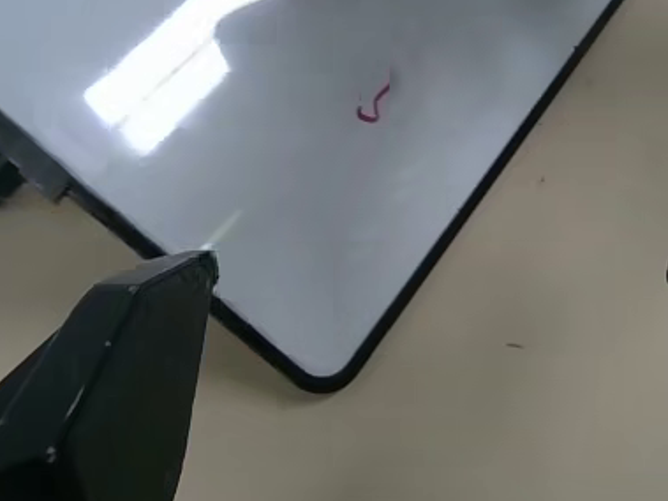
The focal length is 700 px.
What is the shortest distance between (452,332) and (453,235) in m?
0.03

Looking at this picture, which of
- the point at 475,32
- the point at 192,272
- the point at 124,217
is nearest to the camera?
the point at 192,272

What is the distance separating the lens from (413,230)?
8.54 inches

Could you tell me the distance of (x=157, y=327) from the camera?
0.268ft

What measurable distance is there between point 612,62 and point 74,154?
0.620 ft

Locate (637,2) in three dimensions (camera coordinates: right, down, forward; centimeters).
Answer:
(12.0, -9.9, 26.3)

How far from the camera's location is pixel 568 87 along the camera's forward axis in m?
0.25

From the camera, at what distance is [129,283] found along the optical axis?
0.266 feet

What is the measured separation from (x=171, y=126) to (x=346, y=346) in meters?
0.08

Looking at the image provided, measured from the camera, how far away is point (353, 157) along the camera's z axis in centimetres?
21.2

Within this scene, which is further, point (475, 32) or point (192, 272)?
point (475, 32)

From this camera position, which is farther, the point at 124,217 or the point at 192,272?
the point at 124,217

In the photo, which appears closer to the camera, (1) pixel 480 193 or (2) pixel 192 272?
(2) pixel 192 272

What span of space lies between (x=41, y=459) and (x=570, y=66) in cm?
23.4

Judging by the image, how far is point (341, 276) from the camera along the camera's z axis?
20.7cm

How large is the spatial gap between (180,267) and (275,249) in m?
0.11

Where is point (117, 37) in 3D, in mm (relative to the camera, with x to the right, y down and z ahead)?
(-59, -58, 191)

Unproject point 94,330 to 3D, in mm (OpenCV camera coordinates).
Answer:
(-24, 8, 72)

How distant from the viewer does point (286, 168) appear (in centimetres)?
20.5

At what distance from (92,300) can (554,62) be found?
210mm

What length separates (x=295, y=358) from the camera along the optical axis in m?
0.20

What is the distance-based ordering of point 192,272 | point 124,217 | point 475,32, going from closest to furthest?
point 192,272 → point 124,217 → point 475,32

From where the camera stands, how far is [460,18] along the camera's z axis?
232 mm
